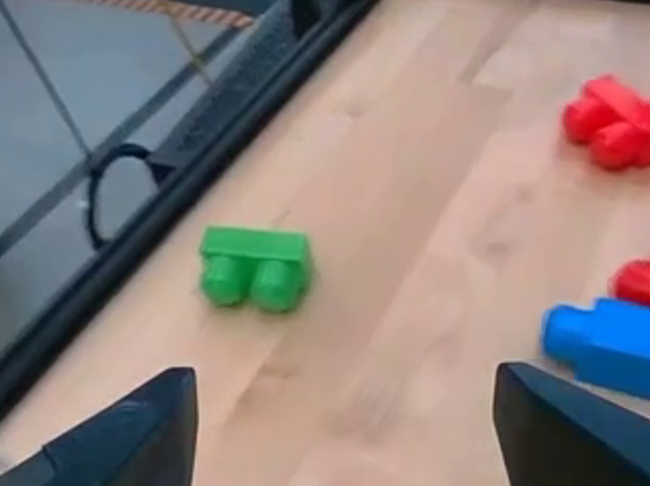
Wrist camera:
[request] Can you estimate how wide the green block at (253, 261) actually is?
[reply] about 42 millimeters
